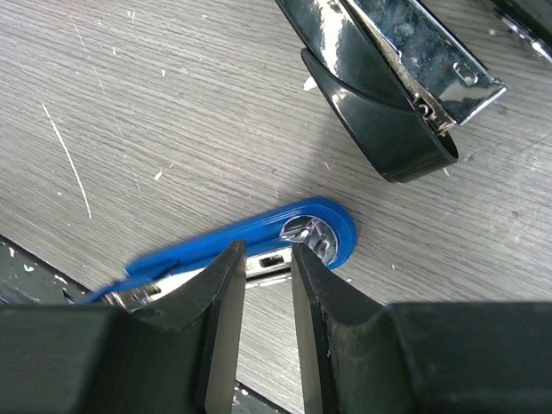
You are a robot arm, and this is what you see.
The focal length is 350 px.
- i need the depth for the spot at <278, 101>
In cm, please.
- about 16.4 centimetres
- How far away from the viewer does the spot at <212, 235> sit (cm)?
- about 19.7 centimetres
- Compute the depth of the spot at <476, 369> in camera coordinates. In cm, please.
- about 3.0 centimetres
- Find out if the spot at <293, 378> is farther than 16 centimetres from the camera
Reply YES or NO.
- YES
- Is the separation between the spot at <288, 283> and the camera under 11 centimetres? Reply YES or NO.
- NO
